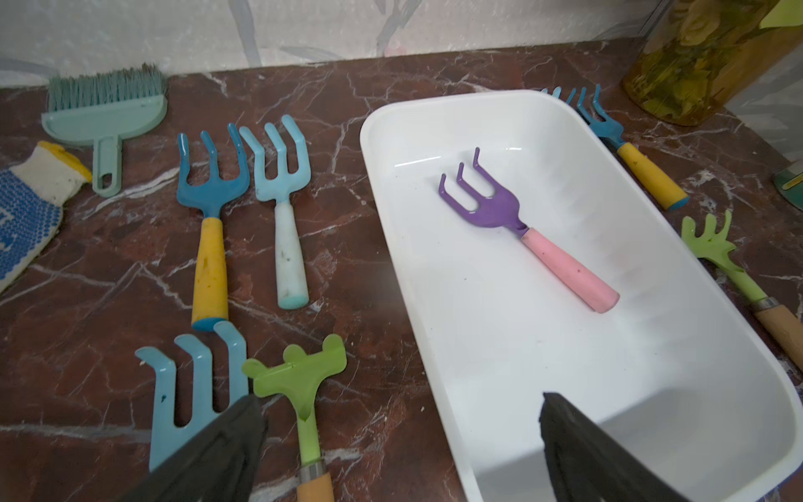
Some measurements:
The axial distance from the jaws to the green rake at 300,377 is 9.2 cm.
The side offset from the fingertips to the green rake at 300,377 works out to 7.8 cm left.
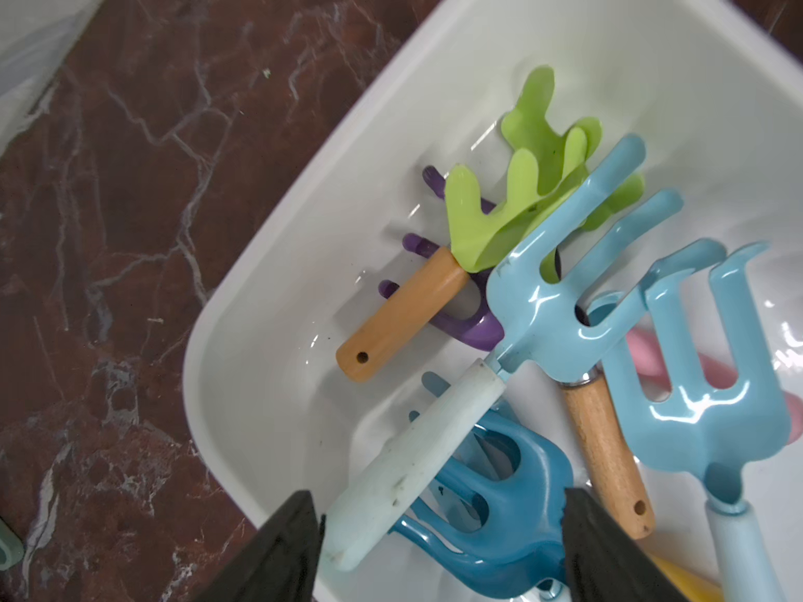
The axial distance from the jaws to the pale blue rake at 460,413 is 5.4 cm.
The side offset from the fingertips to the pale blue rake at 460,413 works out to 0.9 cm right.
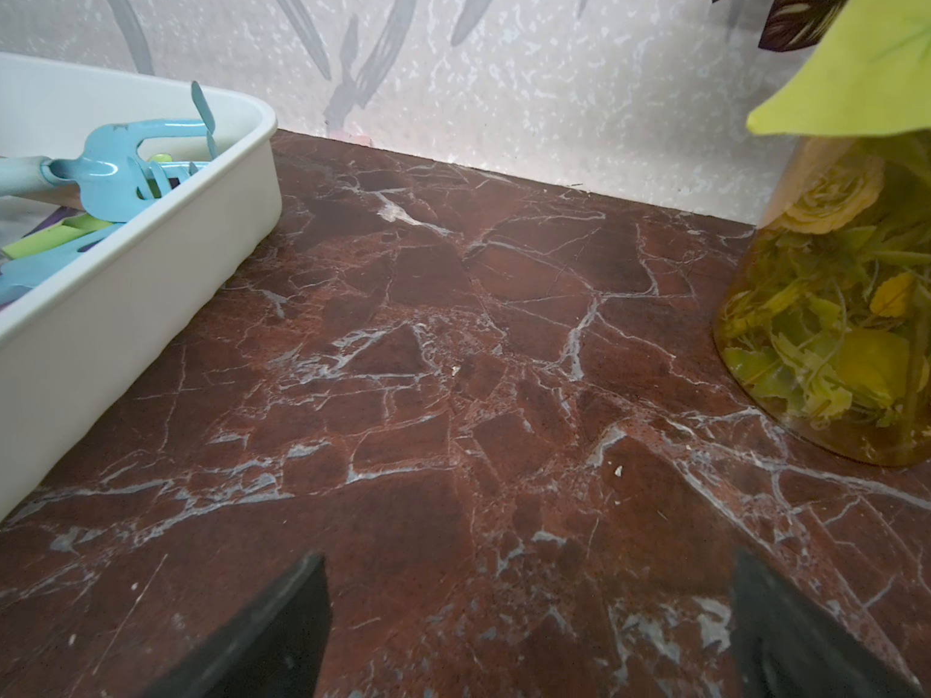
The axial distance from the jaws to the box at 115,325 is 9.6 cm.
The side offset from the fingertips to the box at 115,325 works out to 17.9 cm left.
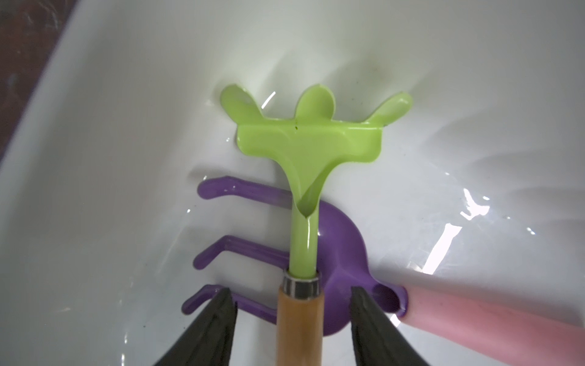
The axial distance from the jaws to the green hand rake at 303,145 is 2.6 cm.
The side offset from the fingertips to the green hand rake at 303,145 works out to 0.5 cm right.
